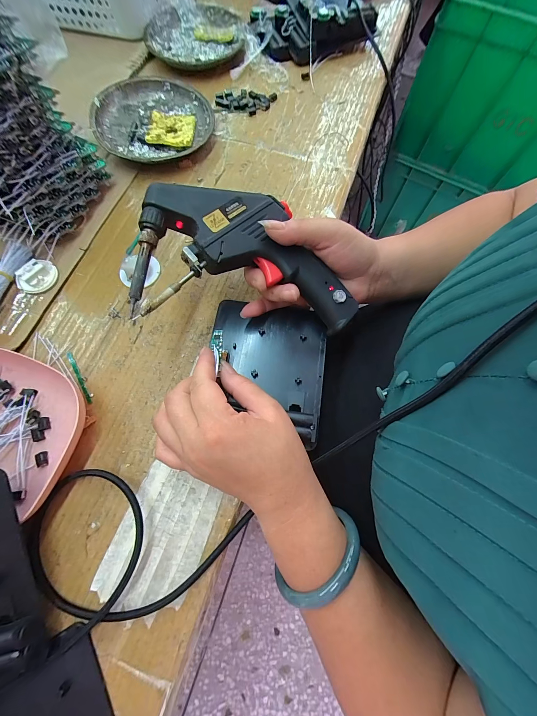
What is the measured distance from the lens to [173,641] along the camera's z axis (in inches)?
7.90

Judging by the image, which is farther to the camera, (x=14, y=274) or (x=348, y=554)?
(x=14, y=274)

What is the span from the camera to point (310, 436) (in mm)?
236

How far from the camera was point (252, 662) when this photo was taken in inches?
31.08

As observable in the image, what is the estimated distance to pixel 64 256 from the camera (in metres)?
0.30

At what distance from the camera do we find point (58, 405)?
0.25 meters

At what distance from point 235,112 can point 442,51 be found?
679mm

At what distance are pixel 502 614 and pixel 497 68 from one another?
1.05 metres

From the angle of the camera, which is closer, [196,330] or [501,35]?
[196,330]

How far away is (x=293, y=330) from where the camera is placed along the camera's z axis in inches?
11.00

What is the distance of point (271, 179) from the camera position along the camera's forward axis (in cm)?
35.0

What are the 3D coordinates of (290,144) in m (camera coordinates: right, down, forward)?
(0.029, -0.280, 0.369)

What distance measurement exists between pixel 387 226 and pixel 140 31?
1023 millimetres

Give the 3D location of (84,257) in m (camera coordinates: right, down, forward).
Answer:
(-0.203, -0.111, 0.310)

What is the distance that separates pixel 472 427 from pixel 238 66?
22.06 inches

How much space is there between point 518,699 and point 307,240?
25.6 centimetres

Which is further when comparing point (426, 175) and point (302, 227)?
point (426, 175)

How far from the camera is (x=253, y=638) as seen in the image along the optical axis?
2.650ft

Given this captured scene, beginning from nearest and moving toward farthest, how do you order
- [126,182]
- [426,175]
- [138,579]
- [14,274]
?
[138,579] → [14,274] → [126,182] → [426,175]

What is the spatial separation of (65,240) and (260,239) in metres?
0.23

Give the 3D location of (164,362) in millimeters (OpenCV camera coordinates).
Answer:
(-101, 5, 273)

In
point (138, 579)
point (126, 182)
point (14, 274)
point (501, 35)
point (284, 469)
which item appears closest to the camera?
point (284, 469)

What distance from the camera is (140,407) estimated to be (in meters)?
0.26
